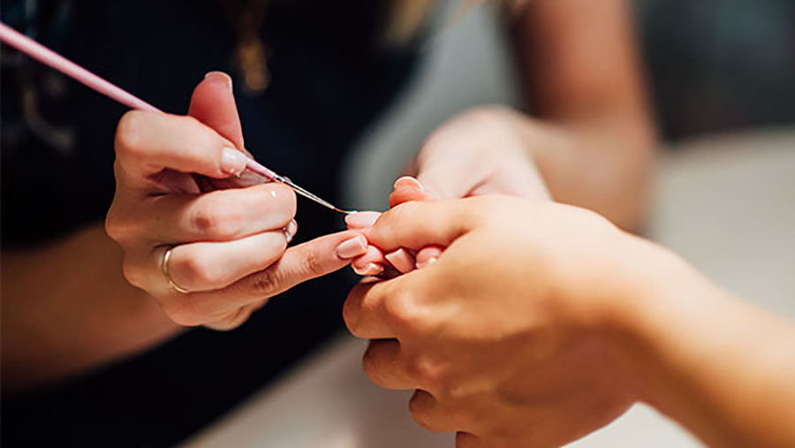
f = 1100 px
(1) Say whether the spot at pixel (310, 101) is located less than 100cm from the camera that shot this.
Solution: yep
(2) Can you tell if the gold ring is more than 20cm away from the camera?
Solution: yep
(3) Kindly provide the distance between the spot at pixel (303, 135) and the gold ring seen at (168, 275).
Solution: approximately 23cm
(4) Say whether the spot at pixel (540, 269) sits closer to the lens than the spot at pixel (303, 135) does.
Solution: yep
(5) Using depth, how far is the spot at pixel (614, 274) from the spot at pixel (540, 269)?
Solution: approximately 3cm
